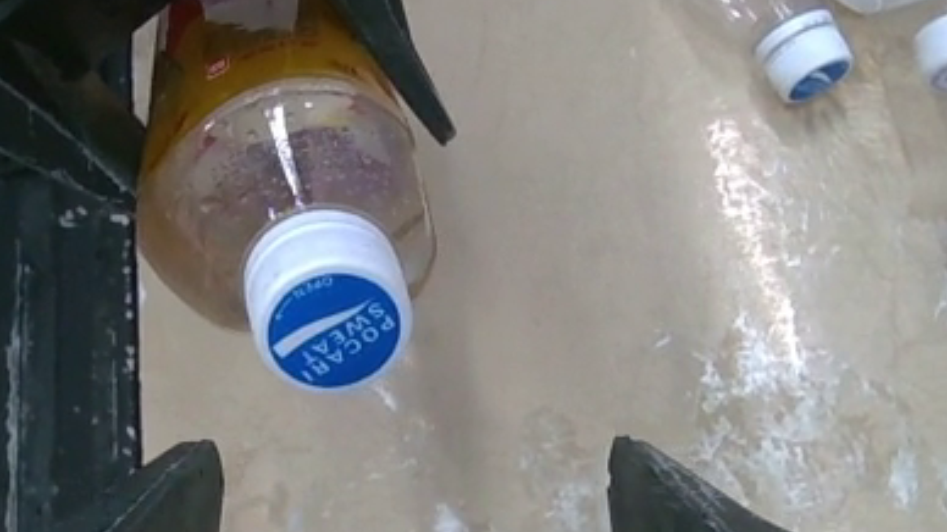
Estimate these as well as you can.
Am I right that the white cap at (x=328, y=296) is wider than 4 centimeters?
no
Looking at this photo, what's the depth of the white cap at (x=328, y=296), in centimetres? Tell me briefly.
The white cap at (x=328, y=296) lies at roughly 17.0 centimeters from the camera.
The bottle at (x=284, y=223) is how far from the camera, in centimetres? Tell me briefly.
Along the camera's viewing axis, the bottle at (x=284, y=223) is 18.1 centimeters out.
